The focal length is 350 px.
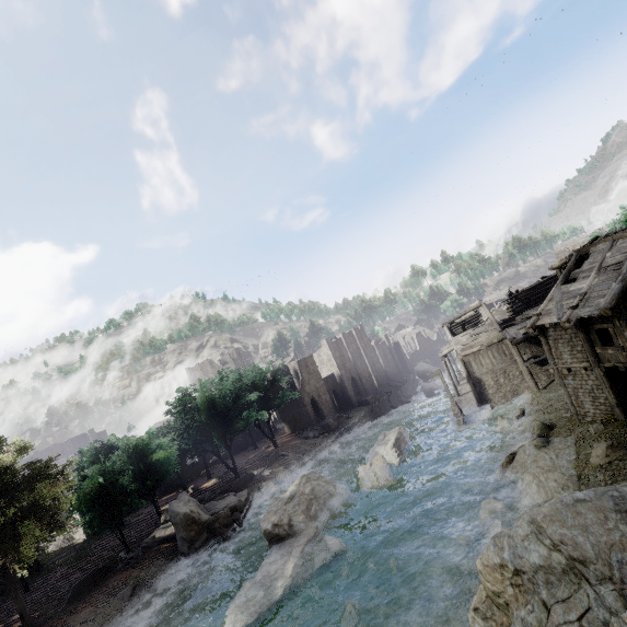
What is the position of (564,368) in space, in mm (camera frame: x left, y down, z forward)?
(-14831, 3331, 20974)

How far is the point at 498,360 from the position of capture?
117 feet

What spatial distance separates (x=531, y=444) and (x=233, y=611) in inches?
740

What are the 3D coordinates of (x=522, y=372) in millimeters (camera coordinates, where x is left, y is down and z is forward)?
(-20525, 5958, 34749)

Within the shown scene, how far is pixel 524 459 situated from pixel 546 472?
8.42 ft

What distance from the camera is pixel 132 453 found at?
32136 millimetres

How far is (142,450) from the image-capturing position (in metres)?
32.4

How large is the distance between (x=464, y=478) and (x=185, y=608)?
19012 mm

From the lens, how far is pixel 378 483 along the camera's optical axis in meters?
29.6

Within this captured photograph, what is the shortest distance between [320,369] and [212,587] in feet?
138

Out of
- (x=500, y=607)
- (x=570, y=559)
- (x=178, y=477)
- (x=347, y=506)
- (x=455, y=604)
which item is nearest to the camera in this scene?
(x=570, y=559)

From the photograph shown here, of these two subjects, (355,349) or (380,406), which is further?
(355,349)

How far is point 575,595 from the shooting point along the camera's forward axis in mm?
8717

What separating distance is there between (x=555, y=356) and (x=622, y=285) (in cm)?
576

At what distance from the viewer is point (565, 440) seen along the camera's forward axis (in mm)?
20171

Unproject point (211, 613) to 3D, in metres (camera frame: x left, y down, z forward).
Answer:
(5.76, 17.01, 19.69)

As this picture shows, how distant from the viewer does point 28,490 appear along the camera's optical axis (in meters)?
20.9

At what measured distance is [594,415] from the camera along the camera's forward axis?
65.8 feet

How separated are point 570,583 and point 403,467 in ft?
74.3

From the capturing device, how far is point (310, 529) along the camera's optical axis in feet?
73.5

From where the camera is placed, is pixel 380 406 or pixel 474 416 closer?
pixel 474 416

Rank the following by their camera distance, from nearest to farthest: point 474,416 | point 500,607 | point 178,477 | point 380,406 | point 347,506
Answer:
point 500,607 → point 347,506 → point 474,416 → point 178,477 → point 380,406

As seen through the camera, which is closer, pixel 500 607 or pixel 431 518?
pixel 500 607
